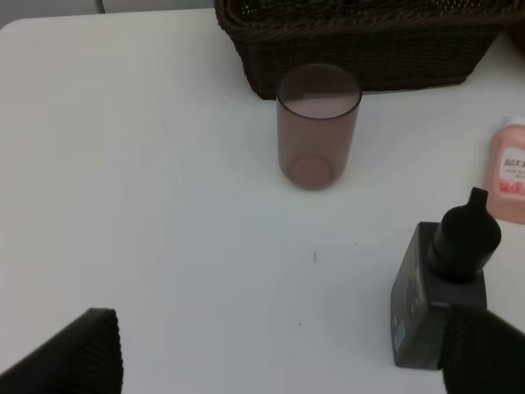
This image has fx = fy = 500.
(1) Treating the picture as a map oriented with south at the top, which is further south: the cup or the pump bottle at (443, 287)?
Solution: The cup
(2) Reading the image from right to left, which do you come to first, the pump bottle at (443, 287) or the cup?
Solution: The pump bottle
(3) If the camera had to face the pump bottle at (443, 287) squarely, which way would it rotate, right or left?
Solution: Right
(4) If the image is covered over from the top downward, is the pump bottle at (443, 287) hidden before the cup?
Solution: No
